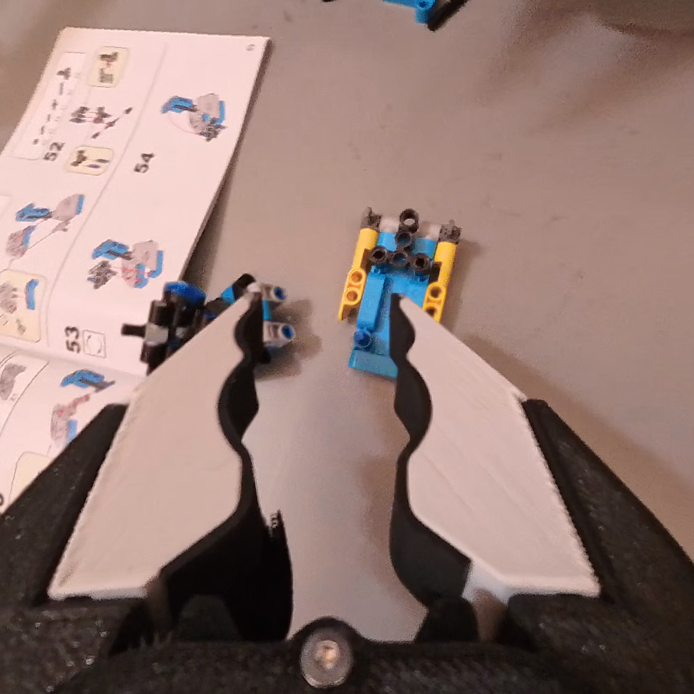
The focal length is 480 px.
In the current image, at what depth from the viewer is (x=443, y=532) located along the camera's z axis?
0.07 m

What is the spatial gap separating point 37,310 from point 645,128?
274 mm

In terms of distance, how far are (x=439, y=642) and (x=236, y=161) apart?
226 mm

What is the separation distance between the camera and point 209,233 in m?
0.22

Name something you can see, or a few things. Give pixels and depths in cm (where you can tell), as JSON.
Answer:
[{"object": "small black-and-blue brick assembly", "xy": [212, 317]}, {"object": "grey table", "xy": [629, 268], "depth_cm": 19.3}, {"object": "open instruction booklet", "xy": [94, 206], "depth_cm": 22.5}, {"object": "blue-and-yellow brick assembly", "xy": [399, 268], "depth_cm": 18.6}]

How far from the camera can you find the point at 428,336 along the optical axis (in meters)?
0.11

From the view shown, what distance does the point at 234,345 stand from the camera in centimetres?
10.8

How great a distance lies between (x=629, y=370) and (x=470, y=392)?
118 mm

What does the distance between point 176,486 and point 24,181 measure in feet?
0.77

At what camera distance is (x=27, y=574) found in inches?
2.45

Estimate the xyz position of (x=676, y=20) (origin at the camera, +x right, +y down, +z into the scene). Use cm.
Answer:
(14.5, -14.4, 21.7)

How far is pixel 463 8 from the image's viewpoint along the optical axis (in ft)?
0.77

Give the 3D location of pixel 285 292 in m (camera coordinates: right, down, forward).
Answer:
(-0.026, -0.022, 0.195)

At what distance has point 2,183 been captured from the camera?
237 mm

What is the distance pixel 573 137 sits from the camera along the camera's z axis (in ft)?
0.69
